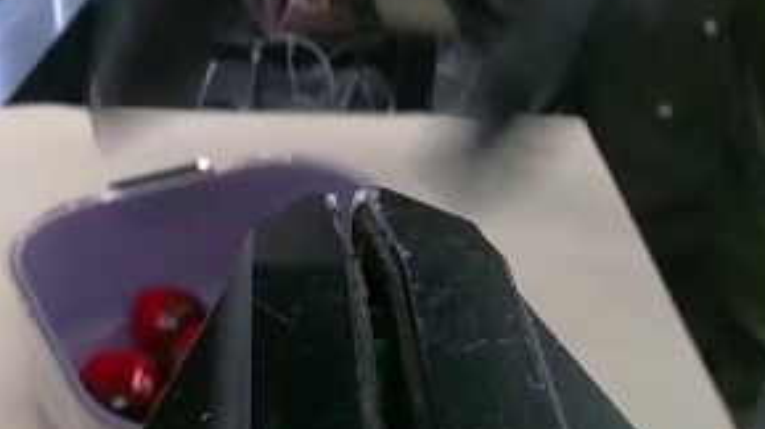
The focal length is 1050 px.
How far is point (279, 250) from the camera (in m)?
0.077
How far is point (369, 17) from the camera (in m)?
0.240
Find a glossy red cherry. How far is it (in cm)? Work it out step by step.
Position in the image: (162, 308)
Endpoints: (133, 339), (187, 292)
Size in pixels = √((187 - 133)² + (339 - 292)²) = 72 px
Actual size ≈ 2.8 cm
Depth = focal length · actual size / size in pixels = 1050 · 2.8 / 72 = 40.8 cm
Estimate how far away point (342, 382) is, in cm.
6.6
